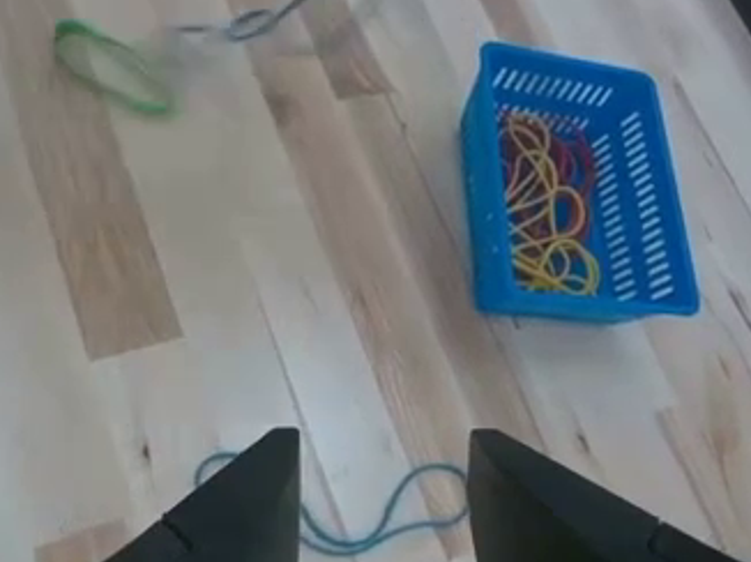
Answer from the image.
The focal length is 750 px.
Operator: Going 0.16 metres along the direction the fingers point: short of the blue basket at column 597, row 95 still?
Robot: yes
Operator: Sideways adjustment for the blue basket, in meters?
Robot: right 0.157 metres
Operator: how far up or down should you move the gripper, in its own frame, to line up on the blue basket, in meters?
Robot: up 0.029 metres
